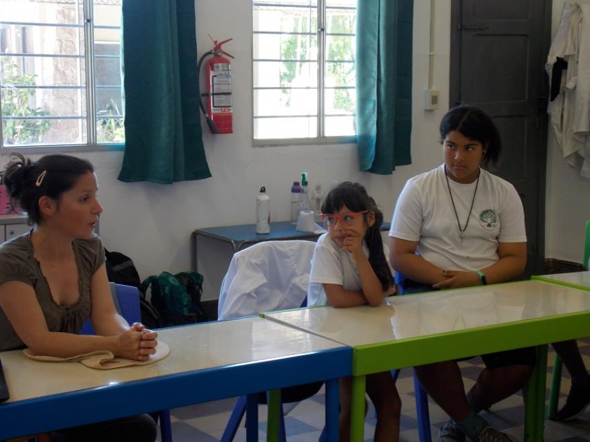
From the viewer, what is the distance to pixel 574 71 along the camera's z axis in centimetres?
517

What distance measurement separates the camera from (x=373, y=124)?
480cm

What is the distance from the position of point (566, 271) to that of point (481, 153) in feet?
9.95

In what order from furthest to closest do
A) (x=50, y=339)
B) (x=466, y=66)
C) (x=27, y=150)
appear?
(x=466, y=66) > (x=27, y=150) > (x=50, y=339)

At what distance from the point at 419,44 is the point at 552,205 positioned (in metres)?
1.54

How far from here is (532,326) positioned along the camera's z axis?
7.15 feet

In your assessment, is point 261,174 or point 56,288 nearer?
point 56,288

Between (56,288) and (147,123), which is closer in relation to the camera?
(56,288)

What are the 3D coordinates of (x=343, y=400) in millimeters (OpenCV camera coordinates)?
(139, 513, 2349)

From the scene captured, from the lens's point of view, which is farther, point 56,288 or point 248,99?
point 248,99

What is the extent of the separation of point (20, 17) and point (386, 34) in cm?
201

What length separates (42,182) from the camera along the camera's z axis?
199cm

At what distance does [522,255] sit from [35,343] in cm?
172

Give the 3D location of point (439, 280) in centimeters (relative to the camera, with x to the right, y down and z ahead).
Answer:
(49, 20, 277)

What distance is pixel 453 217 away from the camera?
2829 millimetres

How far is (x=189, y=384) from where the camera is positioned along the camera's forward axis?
1669 mm

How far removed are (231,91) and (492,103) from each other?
72.0 inches

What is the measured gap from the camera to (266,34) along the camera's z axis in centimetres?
460

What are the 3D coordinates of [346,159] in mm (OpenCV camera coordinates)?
(304, -366, 4890)

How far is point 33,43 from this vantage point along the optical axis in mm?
3967

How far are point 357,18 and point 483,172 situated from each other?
209 centimetres

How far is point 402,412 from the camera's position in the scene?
3.21 meters

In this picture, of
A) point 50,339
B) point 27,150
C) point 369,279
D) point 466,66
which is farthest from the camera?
point 466,66
